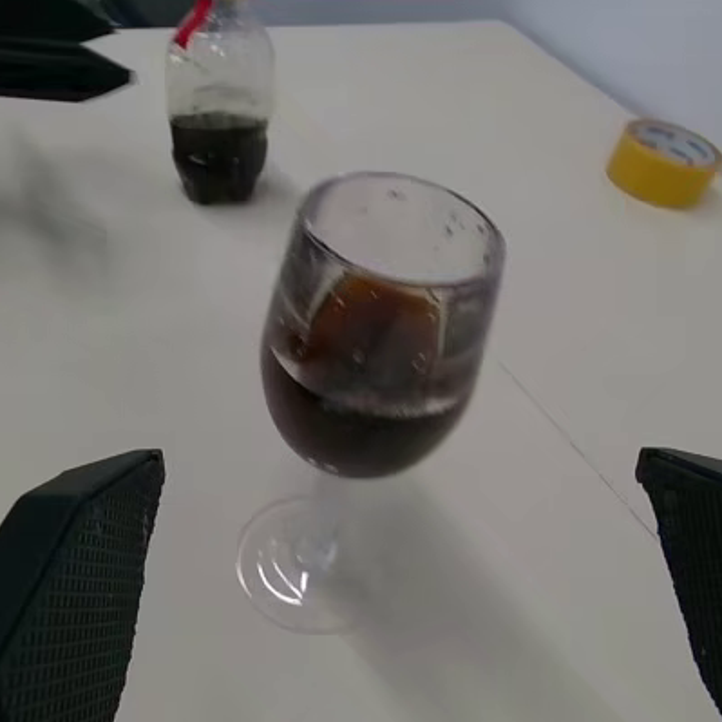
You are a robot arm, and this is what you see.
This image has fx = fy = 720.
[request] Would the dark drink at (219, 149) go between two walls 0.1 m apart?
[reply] Yes.
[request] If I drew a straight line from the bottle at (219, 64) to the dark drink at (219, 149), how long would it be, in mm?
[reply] 51
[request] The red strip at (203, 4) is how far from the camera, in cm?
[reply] 40.2
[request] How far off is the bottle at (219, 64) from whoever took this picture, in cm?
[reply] 41.6
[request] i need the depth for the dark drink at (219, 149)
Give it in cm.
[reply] 45.0
